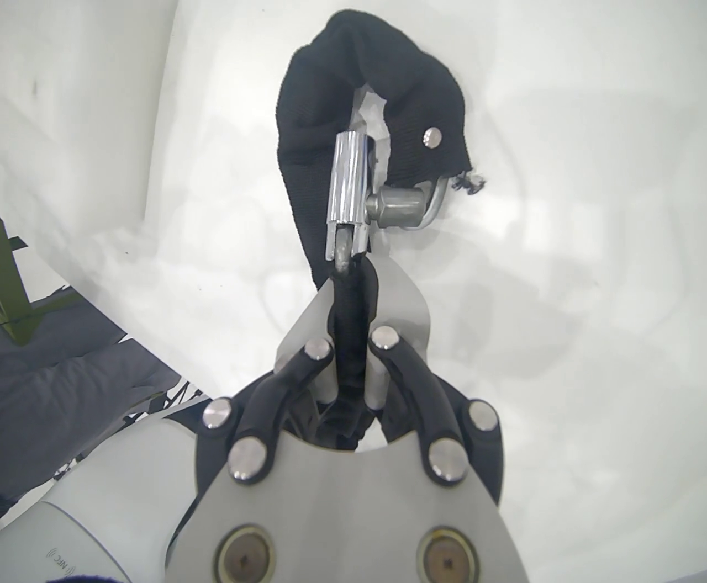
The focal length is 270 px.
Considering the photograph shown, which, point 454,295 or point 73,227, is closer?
point 454,295

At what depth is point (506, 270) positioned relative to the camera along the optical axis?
12.7 cm

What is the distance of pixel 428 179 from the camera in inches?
4.19

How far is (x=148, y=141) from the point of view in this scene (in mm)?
170

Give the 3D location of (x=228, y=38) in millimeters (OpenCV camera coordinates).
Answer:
(-64, -125, 128)

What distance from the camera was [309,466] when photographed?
55mm

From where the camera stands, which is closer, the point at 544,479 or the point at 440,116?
the point at 440,116

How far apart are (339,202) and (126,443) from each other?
0.54 m

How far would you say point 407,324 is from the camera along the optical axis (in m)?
0.10

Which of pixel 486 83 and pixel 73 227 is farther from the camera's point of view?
pixel 73 227

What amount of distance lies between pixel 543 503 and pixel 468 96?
26.5 cm

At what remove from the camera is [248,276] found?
192 millimetres

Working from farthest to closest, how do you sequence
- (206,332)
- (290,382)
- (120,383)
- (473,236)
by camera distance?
(120,383)
(206,332)
(473,236)
(290,382)

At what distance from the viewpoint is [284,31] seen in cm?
11.8

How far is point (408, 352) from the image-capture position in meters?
0.08

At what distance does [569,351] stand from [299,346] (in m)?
0.14

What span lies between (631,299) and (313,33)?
0.616 ft

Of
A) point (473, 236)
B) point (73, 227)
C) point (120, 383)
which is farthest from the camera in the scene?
point (120, 383)

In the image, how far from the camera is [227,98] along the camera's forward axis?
0.14 metres

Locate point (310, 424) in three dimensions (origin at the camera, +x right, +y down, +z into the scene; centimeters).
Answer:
(-1.3, 4.6, 8.3)

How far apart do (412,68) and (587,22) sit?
64 mm

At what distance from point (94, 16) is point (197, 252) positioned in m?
0.14

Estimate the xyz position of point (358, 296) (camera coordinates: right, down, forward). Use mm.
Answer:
(3, 7, 111)
